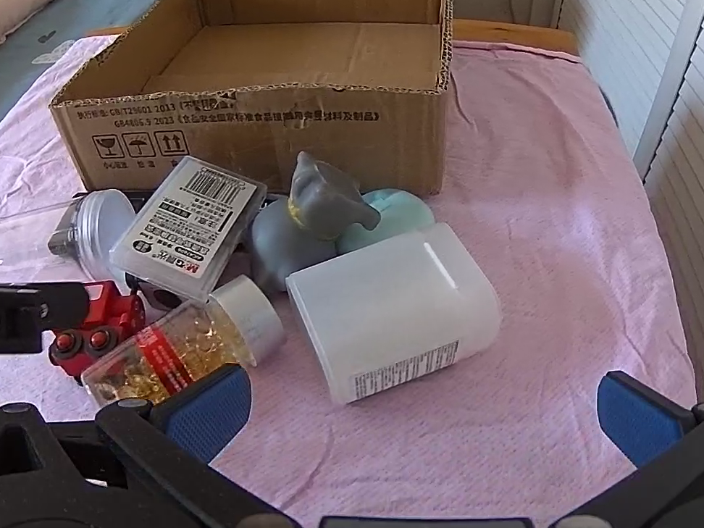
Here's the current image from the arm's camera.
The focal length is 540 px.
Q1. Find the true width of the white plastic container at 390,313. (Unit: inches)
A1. 3.2 inches

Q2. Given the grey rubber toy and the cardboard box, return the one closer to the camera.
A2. the grey rubber toy

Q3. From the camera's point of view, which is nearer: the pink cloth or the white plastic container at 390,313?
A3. the white plastic container

